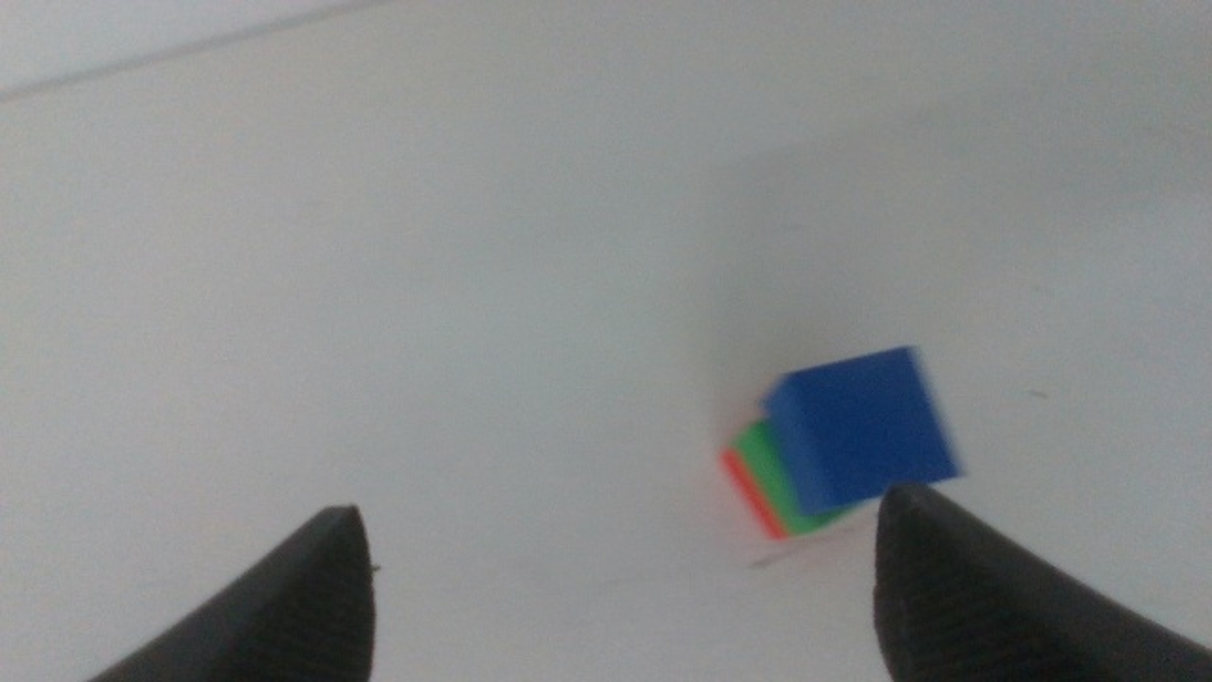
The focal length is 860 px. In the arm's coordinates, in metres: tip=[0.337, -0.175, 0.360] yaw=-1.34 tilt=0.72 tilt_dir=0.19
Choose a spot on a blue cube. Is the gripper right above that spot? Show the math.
Blue cube: pixel (862, 427)
Going straight down, the gripper lands at: (609, 620)
Gap right in the image ~ 0.095 m
Gap up in the image ~ 0.061 m
Image right, in the arm's axes = (cos(yaw), sin(yaw)) = (cos(-1.34), sin(-1.34)) = (0.229, -0.973)
Image up, in the arm's axes = (-sin(yaw), cos(yaw)) = (0.973, 0.229)
Move = gap right * image right + gap up * image up = 0.095 * (0.229, -0.973) + 0.061 * (0.973, 0.229) = (0.081, -0.078) m
Target = tip + move = (0.337, -0.175) + (0.081, -0.078) = (0.418, -0.253) m
Distance to move = sqrt(0.081**2 + (-0.078)**2) = 0.112 m
Lined up (within 0.02 m)? 0.112 >= 0.02, so no
